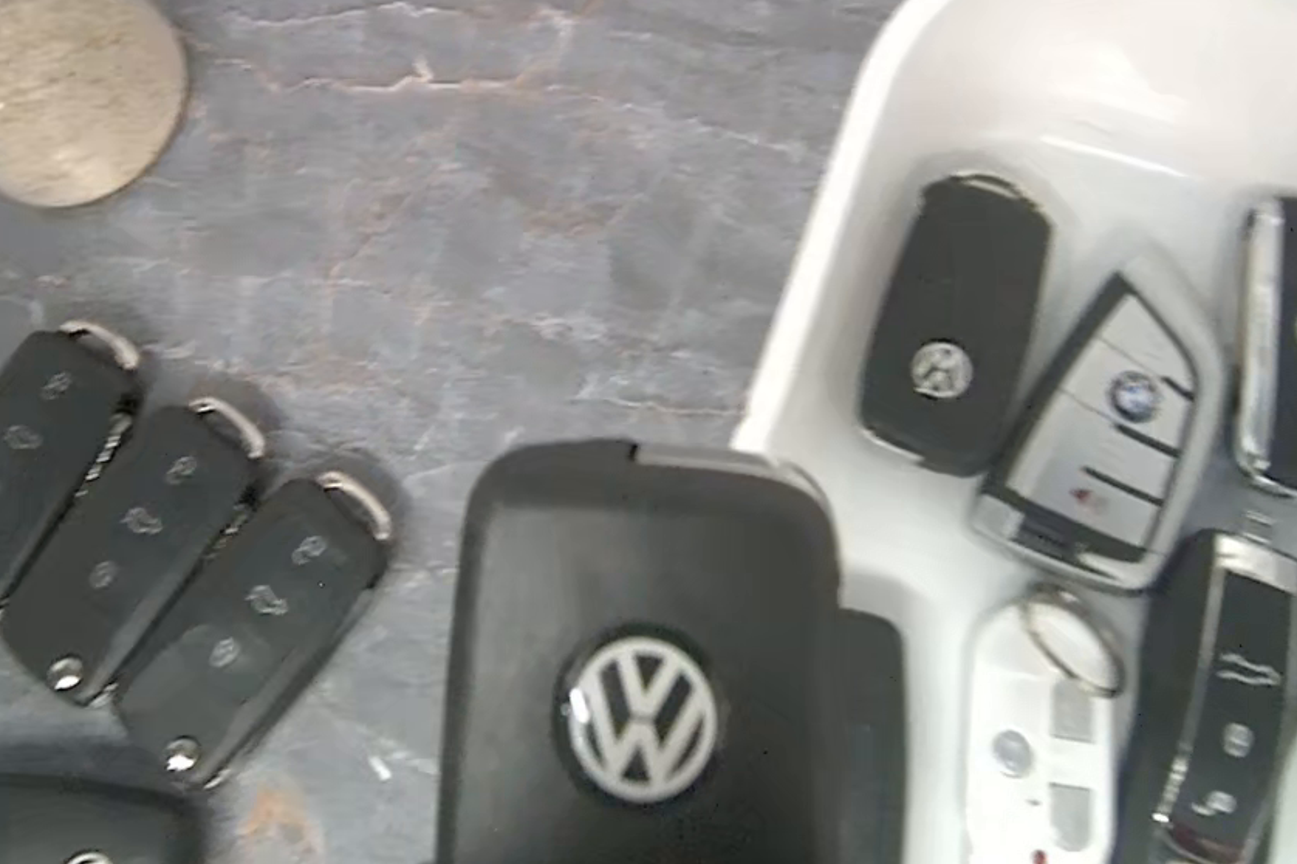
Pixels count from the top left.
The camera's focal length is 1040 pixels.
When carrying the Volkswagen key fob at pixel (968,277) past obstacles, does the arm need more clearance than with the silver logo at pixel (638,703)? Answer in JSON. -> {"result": "yes"}
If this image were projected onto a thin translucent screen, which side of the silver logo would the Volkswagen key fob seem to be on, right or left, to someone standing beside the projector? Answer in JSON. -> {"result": "right"}
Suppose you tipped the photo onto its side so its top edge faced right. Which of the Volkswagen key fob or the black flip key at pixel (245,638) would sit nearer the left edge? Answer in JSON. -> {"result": "the black flip key"}
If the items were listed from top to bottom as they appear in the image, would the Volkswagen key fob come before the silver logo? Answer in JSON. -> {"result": "yes"}
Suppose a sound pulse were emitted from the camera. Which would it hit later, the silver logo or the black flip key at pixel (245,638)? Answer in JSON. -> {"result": "the black flip key"}
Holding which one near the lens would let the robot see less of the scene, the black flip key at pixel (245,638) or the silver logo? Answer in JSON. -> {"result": "the black flip key"}
